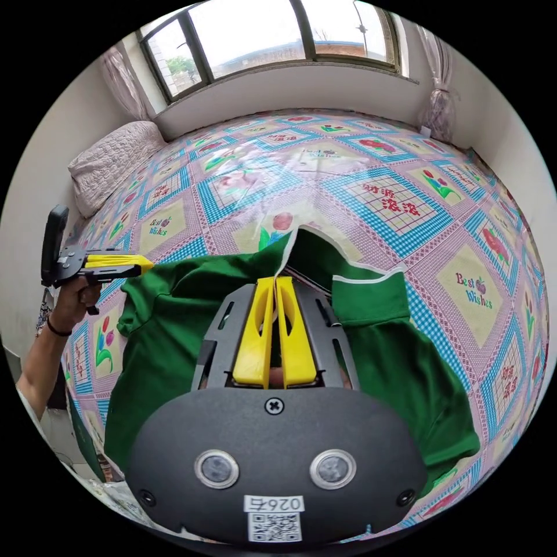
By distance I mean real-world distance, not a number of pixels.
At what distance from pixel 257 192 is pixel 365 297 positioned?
0.34 m

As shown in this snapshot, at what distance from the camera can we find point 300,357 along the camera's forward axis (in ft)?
0.22

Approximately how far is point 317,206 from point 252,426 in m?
0.36

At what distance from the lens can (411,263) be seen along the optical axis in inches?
9.31

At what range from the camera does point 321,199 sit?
1.079 feet

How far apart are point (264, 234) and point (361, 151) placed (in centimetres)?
48.7

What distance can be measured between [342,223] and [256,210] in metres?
0.19

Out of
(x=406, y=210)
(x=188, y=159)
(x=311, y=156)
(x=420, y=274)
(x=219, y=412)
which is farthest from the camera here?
(x=188, y=159)

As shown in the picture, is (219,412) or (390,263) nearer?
(219,412)

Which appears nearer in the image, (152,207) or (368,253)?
(368,253)

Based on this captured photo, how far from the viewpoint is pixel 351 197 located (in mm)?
320

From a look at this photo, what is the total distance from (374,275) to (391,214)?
0.17 m

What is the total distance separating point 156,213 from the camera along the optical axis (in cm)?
44.1

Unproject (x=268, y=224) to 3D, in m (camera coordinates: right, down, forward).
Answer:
(-0.024, -0.115, 0.318)

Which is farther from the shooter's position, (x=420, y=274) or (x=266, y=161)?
(x=266, y=161)

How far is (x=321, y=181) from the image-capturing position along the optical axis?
1.170 feet

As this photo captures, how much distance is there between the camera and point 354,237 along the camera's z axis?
0.27 metres

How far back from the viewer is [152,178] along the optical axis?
2.110 feet

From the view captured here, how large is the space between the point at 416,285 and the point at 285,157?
507 millimetres

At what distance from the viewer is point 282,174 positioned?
1.289ft

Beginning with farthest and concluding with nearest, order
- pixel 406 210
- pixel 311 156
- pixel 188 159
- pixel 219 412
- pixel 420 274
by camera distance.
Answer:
pixel 188 159 > pixel 311 156 > pixel 406 210 > pixel 420 274 > pixel 219 412

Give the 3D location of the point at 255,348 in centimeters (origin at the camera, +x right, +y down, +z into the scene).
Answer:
(-1.2, 3.1, 7.0)

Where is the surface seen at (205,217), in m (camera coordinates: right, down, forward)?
(-0.187, -0.160, 0.368)
